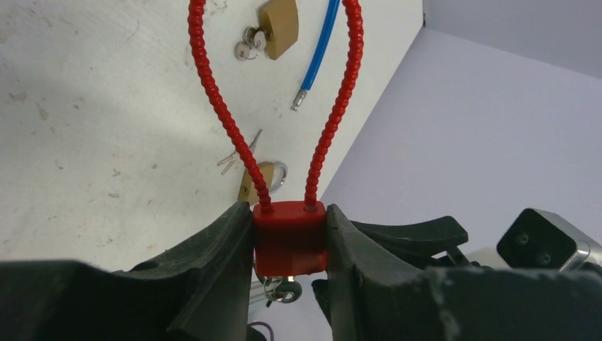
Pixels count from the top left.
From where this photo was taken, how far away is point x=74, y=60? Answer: 20.7 cm
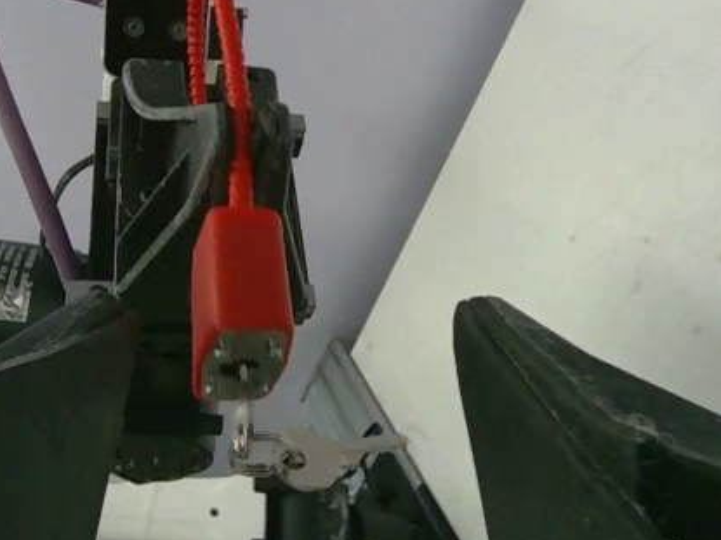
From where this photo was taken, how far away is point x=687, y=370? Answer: 47.3 cm
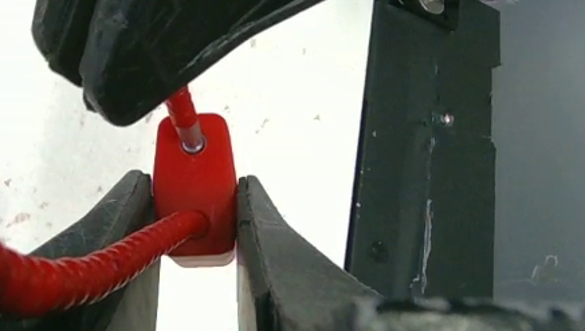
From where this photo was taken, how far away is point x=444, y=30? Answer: 51.0 cm
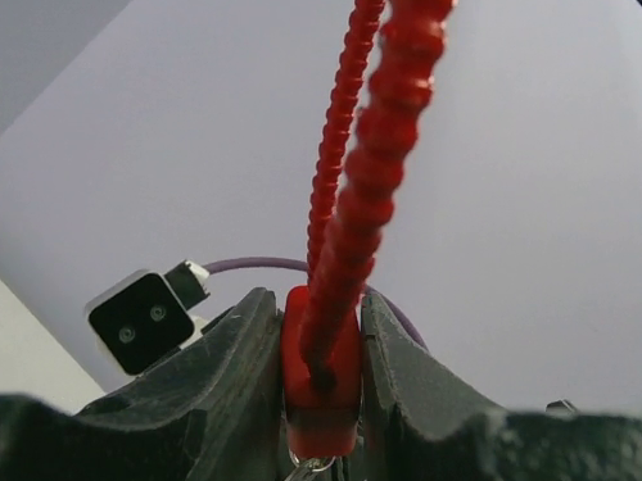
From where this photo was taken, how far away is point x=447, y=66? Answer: 79.6 cm
